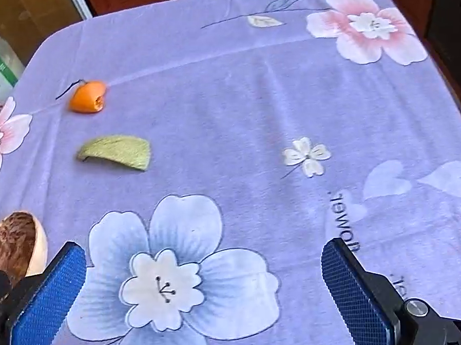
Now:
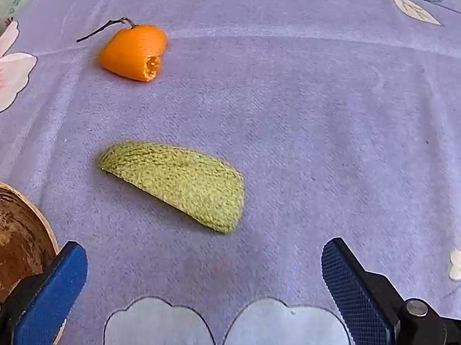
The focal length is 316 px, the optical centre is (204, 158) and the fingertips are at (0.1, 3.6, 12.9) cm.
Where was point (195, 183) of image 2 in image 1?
[123, 147]
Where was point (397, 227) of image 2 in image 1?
[240, 146]
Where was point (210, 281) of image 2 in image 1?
[139, 195]
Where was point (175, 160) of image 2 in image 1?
[113, 140]
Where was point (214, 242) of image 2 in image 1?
[139, 176]
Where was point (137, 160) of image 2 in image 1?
[94, 145]
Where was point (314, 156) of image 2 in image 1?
[187, 124]
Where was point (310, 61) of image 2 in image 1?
[185, 77]
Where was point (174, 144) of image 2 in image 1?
[115, 138]
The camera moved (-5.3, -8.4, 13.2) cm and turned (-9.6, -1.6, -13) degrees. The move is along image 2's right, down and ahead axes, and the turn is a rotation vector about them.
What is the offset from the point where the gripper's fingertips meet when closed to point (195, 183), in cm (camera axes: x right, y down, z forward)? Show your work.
In image 1: (123, 147)
Lens distortion: small
Without the rotation = (123, 147) rotated by (9.6, 1.6, 13) degrees = (141, 76)
Shift in y = 76 - 183 = -107 px
Pixels from centre = 76 - 158 = -82 px
Depth = (focal length · move down - pixels from centre · move ahead) / shift = (316 · (-8.4) - (-82) · 13.2) / (-107) = (-2654.4 - (-1082.4)) / (-107) = -1572 / (-107) = 14.7 cm
Right of the camera = (x - centre x) · depth / focal length = (195 - 204) · 14.7 / 316 = -0.4 cm
Down from the camera = (y - centre y) · depth / focal length = (183 - 158) · 14.7 / 316 = 1.2 cm
Offset = (right, down, depth) - fingertips = (-0.4, 1.2, 14.7) - (0.1, 3.6, 12.9) = (-0.5, -2.4, 1.8) cm
Is that point where the fingertips would close? no
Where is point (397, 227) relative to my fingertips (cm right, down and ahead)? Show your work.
In image 1: (240, 146)
Lens distortion: too large to triangulate
Estimated depth ≈ 13.7 cm
Right of the camera ≈ 9.8 cm
Down from the camera ≈ 3.5 cm
Offset = (right, down, depth) - fingertips = (9.8, 3.5, 13.7) - (0.1, 3.6, 12.9) = (9.7, -0.1, 0.8) cm
Is that point where the fingertips would close? no
